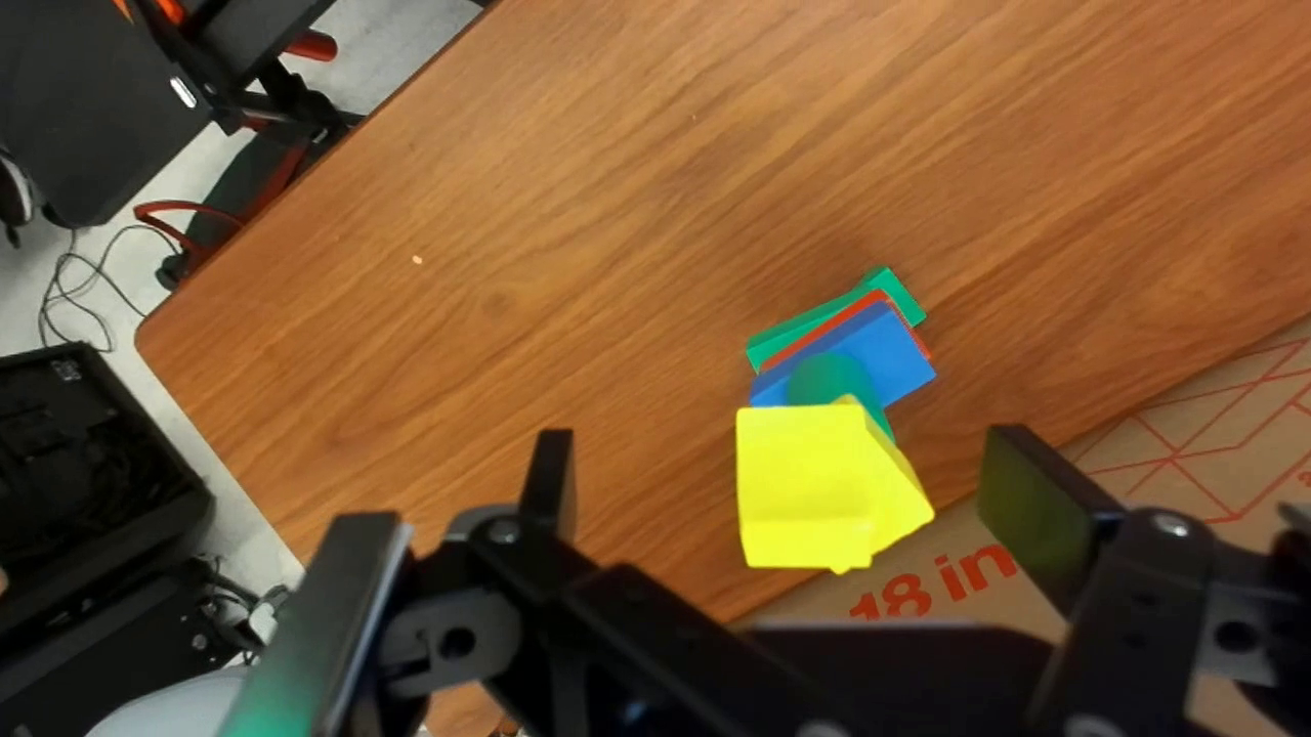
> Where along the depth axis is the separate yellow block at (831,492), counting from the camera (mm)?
169
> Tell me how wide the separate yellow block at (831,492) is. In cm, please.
4.1
